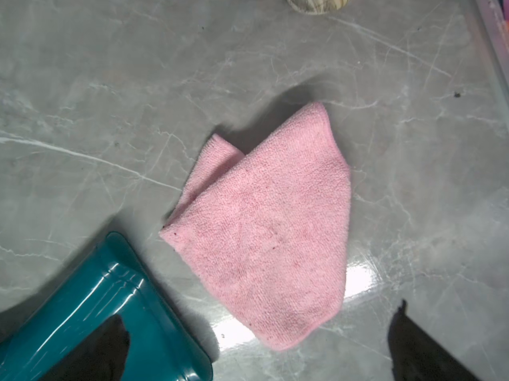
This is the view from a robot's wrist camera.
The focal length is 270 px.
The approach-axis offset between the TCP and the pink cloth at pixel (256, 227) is 0.124 m.
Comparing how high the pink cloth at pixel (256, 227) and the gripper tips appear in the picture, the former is higher.
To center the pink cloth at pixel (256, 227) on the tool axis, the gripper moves 0.007 m right and 0.051 m down.
